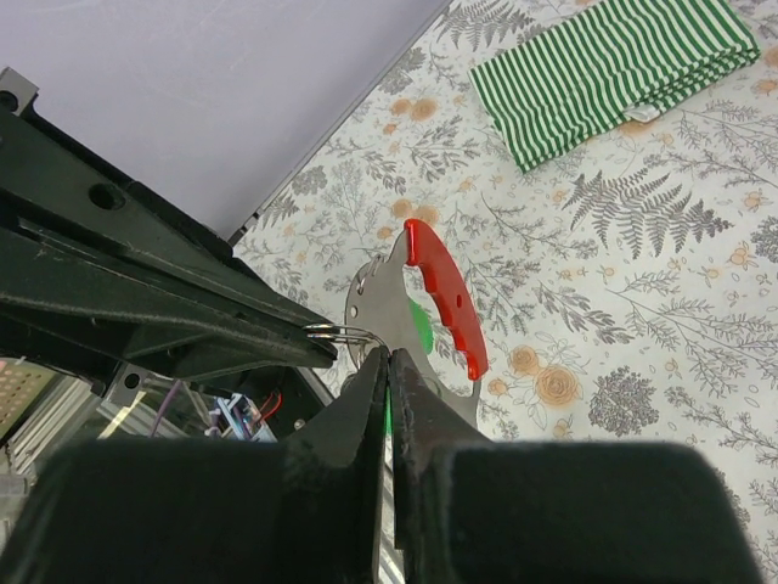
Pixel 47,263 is 41.6 cm above the tabletop.
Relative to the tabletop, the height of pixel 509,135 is 2.5 cm.
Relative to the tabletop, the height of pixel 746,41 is 2.5 cm.
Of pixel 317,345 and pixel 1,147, pixel 317,345 is lower.
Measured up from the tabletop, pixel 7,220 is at 42.5 cm.
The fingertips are 35.0 cm off the tabletop.
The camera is 48.0 cm above the tabletop.
